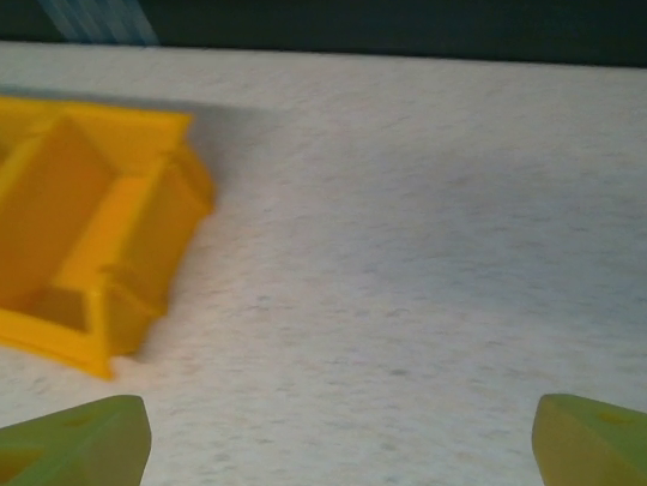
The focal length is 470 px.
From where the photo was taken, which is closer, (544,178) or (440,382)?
(440,382)

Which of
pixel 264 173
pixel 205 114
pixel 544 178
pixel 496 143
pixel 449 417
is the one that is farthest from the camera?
pixel 205 114

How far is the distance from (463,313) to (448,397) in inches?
2.15

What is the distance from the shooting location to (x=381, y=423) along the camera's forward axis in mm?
279

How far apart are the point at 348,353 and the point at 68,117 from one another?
27.6 cm

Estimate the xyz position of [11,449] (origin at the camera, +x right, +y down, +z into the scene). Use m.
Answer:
(-0.047, 0.031, 0.071)

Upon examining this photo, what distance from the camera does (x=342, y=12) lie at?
16.14 inches

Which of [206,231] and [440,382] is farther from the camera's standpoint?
[206,231]

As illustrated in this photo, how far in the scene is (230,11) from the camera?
1.456 feet

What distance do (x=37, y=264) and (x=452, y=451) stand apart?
0.32 m

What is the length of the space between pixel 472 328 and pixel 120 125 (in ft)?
0.94

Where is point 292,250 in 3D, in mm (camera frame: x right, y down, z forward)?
(-23, 5, 351)

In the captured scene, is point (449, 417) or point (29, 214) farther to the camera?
point (29, 214)

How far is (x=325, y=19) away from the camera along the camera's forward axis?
42.1 centimetres

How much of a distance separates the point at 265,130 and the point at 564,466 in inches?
14.78

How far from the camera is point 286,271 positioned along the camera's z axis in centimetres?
34.2

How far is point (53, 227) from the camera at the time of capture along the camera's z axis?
36.7 cm

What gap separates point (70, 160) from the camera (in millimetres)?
370

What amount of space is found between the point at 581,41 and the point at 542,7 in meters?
0.04

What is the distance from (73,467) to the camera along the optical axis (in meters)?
0.07

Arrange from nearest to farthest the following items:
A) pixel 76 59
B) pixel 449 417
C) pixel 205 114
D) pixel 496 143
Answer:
pixel 449 417 → pixel 496 143 → pixel 205 114 → pixel 76 59

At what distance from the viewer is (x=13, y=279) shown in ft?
1.13

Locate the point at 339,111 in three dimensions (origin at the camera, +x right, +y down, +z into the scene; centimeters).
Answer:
(1.4, -11.6, 41.1)
